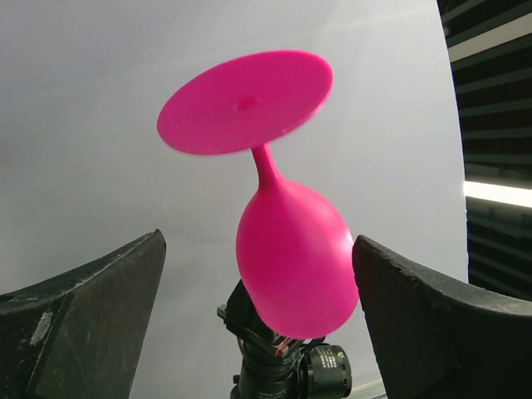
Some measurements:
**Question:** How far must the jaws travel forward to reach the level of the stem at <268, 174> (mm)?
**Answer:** 39 millimeters

